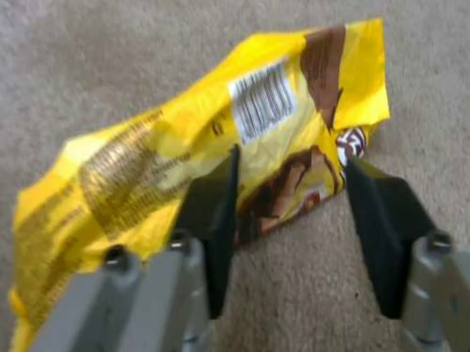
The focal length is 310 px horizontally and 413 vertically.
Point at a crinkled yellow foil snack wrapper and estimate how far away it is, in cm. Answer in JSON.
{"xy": [299, 97], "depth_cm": 14.5}
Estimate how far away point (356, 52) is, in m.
0.15
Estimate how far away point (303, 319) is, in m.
0.13
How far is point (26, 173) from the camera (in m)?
0.16
